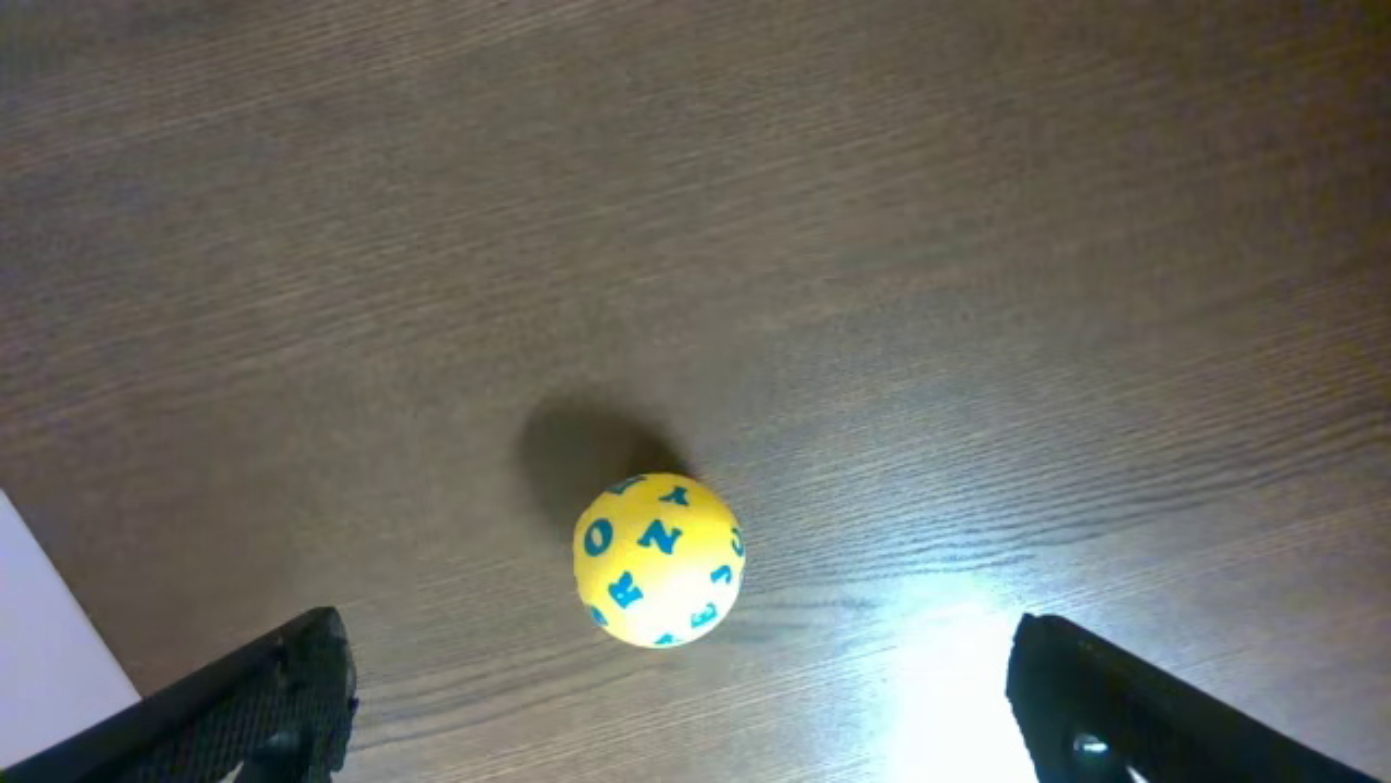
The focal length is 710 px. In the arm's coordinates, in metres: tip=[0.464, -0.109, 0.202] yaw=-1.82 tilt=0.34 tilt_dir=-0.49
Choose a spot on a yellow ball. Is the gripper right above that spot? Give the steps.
Yellow ball: pixel (659, 540)
Going straight down, the gripper lands at: (650, 421)
Error right in the image ≈ 0.002 m
Error up in the image ≈ -0.033 m
Image right, in the arm's axes = (cos(yaw), sin(yaw)) = (cos(-1.82), sin(-1.82)) = (-0.247, -0.969)
Image up, in the arm's axes = (-sin(yaw), cos(yaw)) = (0.969, -0.247)
Move = error right · image right + error up · image up = 0.002 · (-0.247, -0.969) + (-0.033) · (0.969, -0.247) = (-0.032, 0.006) m
New position = tip + move = (0.464, -0.109) + (-0.032, 0.006) = (0.432, -0.103) m
Length of the move = √((-0.032)² + 0.006²) = 0.033 m
Lined up (within 0.02 m)? 0.033 ≥ 0.02, so no
